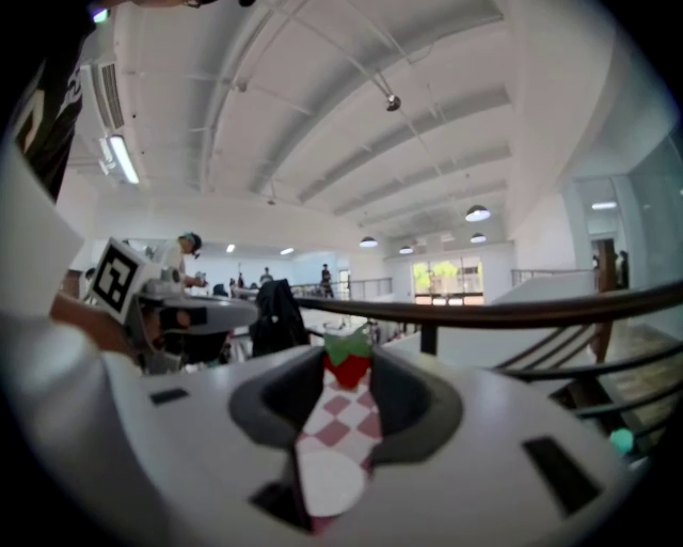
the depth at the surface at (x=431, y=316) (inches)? 20.0 in
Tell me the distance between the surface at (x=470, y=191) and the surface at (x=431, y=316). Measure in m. 6.160 m
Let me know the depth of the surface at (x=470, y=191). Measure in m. 4.292 m
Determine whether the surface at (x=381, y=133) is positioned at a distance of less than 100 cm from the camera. Nope
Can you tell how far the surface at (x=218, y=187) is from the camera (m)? 3.619 m
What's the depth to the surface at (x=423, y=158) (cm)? 341.5 cm
